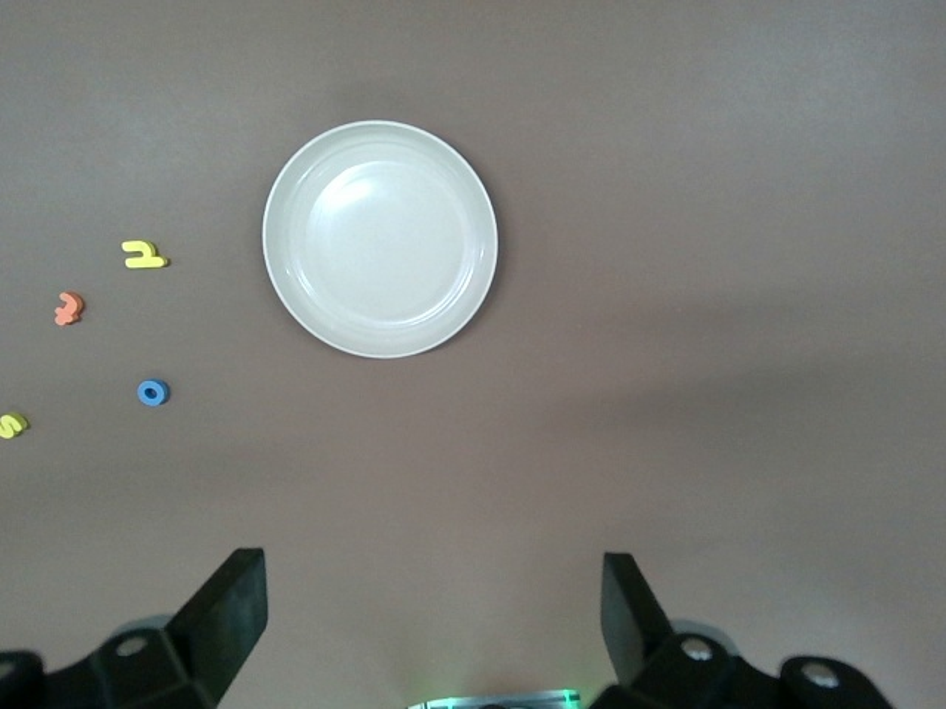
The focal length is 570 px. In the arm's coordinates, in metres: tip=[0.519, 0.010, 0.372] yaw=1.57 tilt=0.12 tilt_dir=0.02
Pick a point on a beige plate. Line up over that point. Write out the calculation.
Beige plate: at (380, 238)
Where the gripper would land: (459, 330)
Offset right in the image: about -0.068 m
Offset up in the image: about 0.080 m
Image right, in the arm's axes = (cos(yaw), sin(yaw)) = (cos(1.57), sin(1.57)) = (0.001, 1.000)
Image up, in the arm's axes = (-sin(yaw), cos(yaw)) = (-1.000, 0.001)
Move = offset right * image right + offset up * image up = -0.068 * (0.001, 1.000) + 0.080 * (-1.000, 0.001) = (-0.080, -0.068) m
Goal = tip + move = (0.519, 0.010) + (-0.080, -0.068) = (0.439, -0.058) m
Distance to move = sqrt((-0.080)^2 + (-0.068)^2) = 0.105 m
Already lined up (within 0.02 m)? 0.105 >= 0.02, so no
